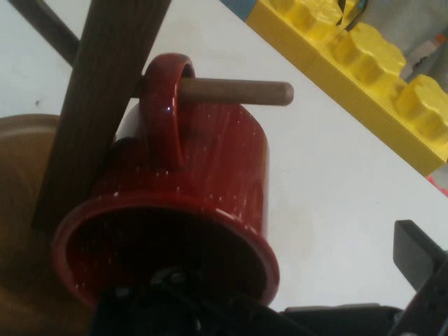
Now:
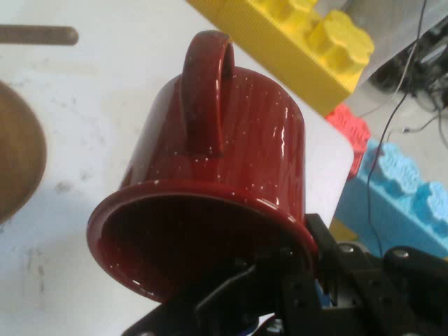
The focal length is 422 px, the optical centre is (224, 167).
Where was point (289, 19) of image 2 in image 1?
[376, 83]
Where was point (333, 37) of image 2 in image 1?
[425, 102]
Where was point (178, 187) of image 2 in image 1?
moved
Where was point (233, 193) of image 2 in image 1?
moved
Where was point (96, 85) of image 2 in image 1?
hidden
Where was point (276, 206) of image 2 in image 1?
moved
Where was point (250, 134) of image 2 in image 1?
moved
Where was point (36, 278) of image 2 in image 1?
out of view
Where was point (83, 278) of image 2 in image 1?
out of view
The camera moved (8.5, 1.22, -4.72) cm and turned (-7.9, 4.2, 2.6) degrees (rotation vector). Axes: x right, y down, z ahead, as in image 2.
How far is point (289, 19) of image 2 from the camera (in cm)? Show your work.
In image 1: (376, 83)
Lens distortion: small
With the camera's turn undone = (376, 83) rotated by (7.9, -4.2, -2.6) degrees = (342, 17)
Parallax in x = 342 − 289 = 53 px
Pixels from centre = 342 − 224 = 118 px
Depth = (focal length × move right − pixels from centre × move ahead) ÷ parallax = (422 × 8.5 − 118 × (-4.72)) ÷ 53 = (3587 − (-556.96)) ÷ 53 = 4143.96 ÷ 53 = 78.2 cm
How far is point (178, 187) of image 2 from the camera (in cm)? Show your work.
In image 1: it moved, so can't triangulate
Depth ≈ 13.4 cm
